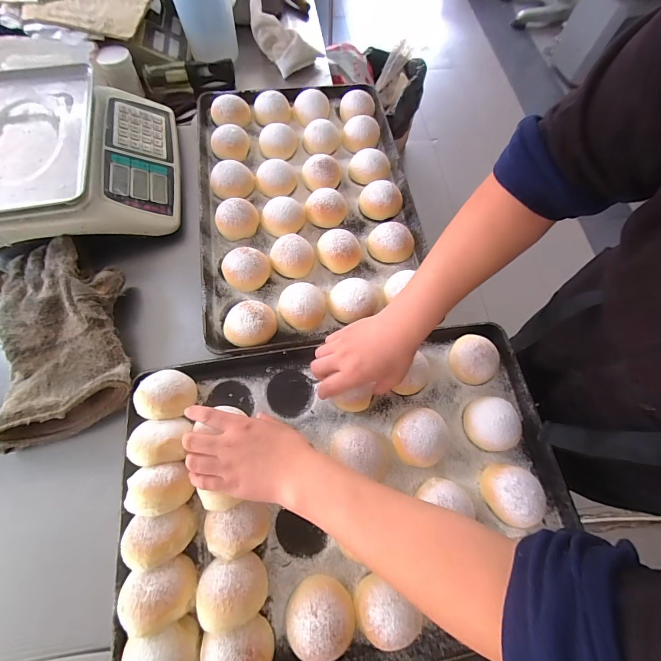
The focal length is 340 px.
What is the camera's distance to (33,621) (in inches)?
17.75

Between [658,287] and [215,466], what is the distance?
1.467 feet

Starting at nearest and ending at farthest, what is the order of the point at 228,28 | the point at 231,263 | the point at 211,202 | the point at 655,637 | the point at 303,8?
the point at 655,637
the point at 231,263
the point at 211,202
the point at 228,28
the point at 303,8

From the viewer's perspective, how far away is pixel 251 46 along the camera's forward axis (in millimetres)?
921

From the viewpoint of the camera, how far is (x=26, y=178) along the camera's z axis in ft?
1.75

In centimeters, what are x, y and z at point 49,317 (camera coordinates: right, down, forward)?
(-42.1, -2.0, 50.4)

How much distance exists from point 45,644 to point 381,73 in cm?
207.9

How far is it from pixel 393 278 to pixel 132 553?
20.59 inches

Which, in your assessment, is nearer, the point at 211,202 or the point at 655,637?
the point at 655,637

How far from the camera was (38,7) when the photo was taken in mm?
705

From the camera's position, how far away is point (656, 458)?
34.2cm

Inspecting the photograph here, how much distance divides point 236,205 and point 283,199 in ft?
0.28

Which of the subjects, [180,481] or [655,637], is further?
[180,481]

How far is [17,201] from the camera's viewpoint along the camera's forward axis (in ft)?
1.68

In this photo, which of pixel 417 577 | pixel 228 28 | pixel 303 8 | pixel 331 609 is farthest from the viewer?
pixel 303 8

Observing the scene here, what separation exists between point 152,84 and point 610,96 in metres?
0.91

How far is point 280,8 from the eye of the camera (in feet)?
3.21

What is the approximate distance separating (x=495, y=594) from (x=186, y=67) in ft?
3.47

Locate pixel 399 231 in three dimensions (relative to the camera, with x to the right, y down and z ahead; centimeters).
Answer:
(12.3, -18.1, 61.8)

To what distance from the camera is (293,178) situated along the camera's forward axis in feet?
2.18

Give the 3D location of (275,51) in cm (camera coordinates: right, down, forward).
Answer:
(-13.9, -69.6, 82.3)

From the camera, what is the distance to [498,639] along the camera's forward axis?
0.26 metres

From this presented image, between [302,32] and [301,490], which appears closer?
[301,490]
